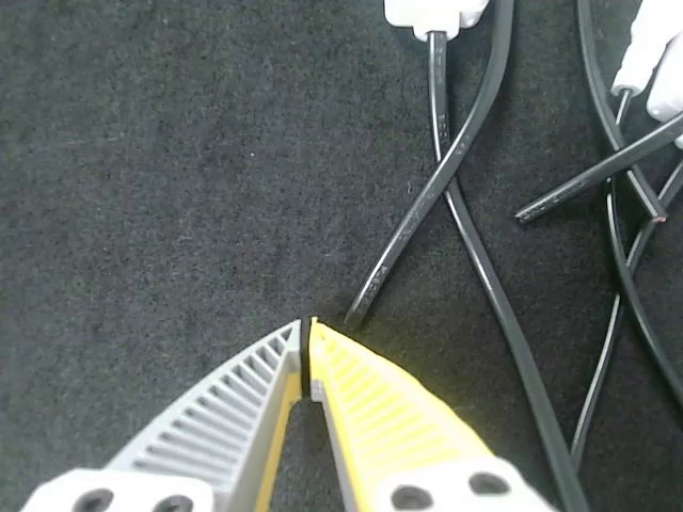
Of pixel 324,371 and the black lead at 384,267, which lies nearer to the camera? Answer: pixel 324,371
